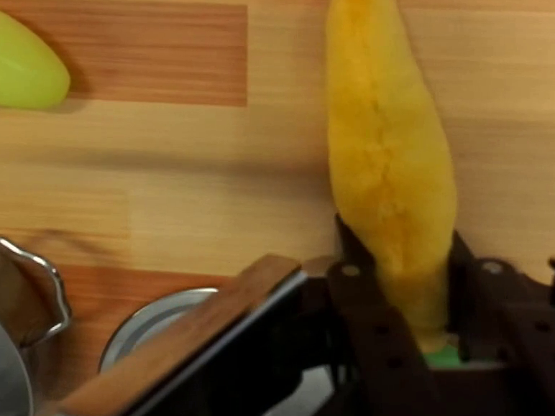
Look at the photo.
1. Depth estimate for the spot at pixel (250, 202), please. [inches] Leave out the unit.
7.1
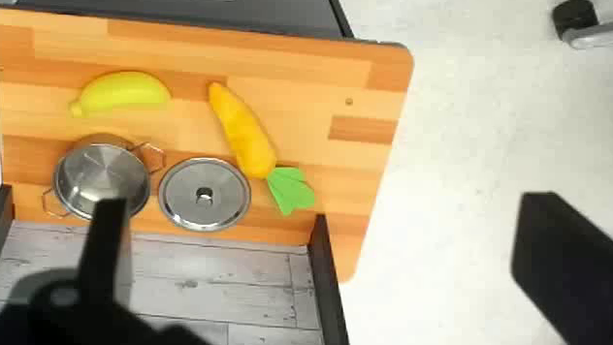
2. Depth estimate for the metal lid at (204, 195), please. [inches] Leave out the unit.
29.4
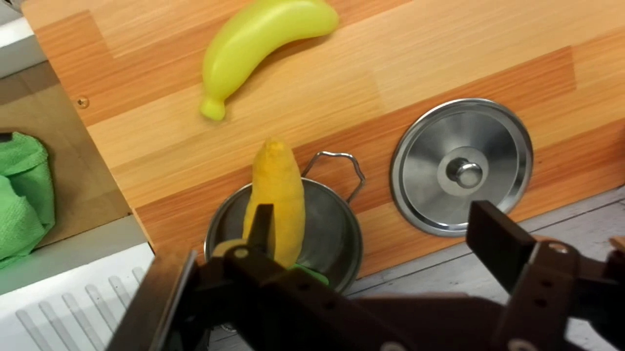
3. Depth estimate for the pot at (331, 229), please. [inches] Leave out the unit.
10.0
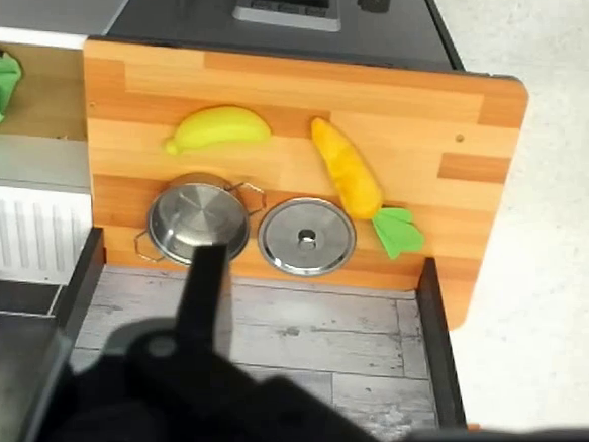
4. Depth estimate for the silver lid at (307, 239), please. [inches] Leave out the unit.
29.3
